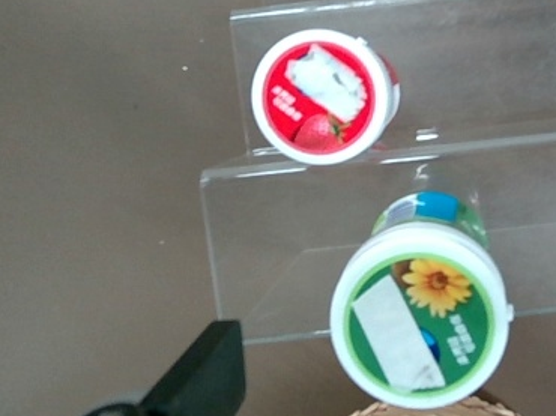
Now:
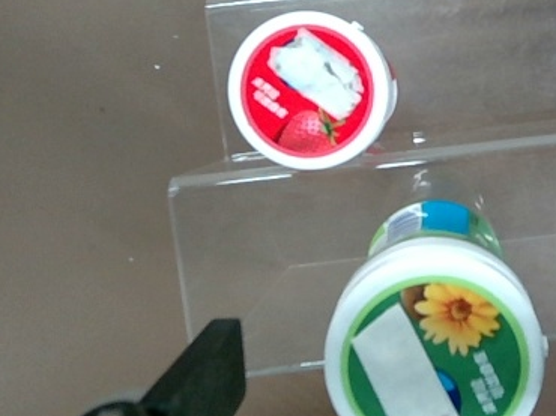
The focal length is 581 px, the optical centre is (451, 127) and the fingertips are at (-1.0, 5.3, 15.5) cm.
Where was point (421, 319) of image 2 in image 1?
[407, 287]
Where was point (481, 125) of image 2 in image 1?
[475, 124]
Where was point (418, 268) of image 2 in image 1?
[405, 246]
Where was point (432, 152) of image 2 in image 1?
[428, 149]
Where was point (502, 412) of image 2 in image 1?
[473, 363]
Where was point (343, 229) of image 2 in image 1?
[350, 215]
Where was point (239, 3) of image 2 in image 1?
[260, 15]
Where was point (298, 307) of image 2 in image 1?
[311, 284]
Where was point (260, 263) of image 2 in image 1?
[278, 246]
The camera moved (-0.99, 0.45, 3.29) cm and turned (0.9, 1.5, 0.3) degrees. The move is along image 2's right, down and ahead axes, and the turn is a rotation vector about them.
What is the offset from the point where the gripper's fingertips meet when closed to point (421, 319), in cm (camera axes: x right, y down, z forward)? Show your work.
In image 1: (407, 287)
Lens distortion: small
Corrected for the turn = (407, 287) rotated by (-0.9, -1.5, -0.3) degrees = (392, 298)
Disparity in x = 392 - 421 = -29 px
Pixels from centre = 392 - 451 = -59 px
Depth = (focal length * move right - pixels from centre * move ahead) / disparity = (581 * (-0.99) - (-59) * 3.29) / (-29) = (-575.19 - (-194.11)) / (-29) = -381.08 / (-29) = 13.1 cm
Right of the camera = (x - centre x) * depth / focal length = (421 - 451) * 13.1 / 581 = -0.7 cm
Down from the camera = (y - centre y) * depth / focal length = (319 - 127) * 13.1 / 581 = 4.3 cm
Offset = (right, down, depth) - fingertips = (-0.7, 4.3, 13.1) - (-1.0, 5.3, 15.5) = (0.3, -1.0, -2.4) cm
Is that point where the fingertips would close? maybe
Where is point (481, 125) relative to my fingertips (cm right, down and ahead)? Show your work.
In image 1: (475, 124)
Lens distortion: small
Corrected for the turn = (475, 124) rotated by (-0.9, -1.5, -0.3) degrees = (460, 133)
Disparity in x = 460 - 481 = -21 px
Pixels from centre = 460 - 451 = 9 px
Depth = (focal length * move right - pixels from centre * move ahead) / disparity = (581 * (-0.99) - 9 * 3.29) / (-21) = (-575.19 - 29.61) / (-21) = -604.8 / (-21) = 28.8 cm
Right of the camera = (x - centre x) * depth / focal length = (481 - 451) * 28.8 / 581 = 1.5 cm
Down from the camera = (y - centre y) * depth / focal length = (125 - 127) * 28.8 / 581 = -0.1 cm
Offset = (right, down, depth) - fingertips = (1.5, -0.1, 28.8) - (-1.0, 5.3, 15.5) = (2.5, -5.4, 13.3) cm
Is that point where the fingertips would close? no
